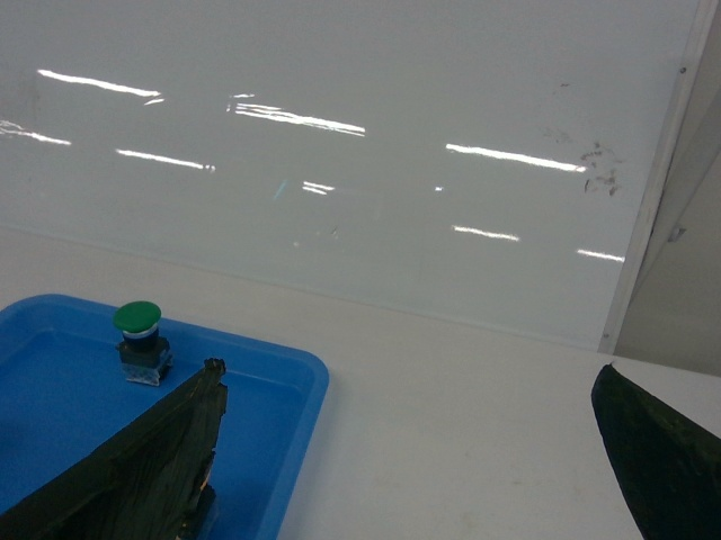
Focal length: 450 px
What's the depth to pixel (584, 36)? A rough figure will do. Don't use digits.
fifty-one centimetres
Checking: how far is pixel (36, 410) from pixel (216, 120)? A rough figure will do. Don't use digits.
thirty-seven centimetres
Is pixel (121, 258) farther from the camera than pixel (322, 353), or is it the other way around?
pixel (121, 258)
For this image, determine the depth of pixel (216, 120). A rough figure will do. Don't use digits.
fifty-seven centimetres
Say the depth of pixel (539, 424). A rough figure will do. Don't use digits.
forty-six centimetres
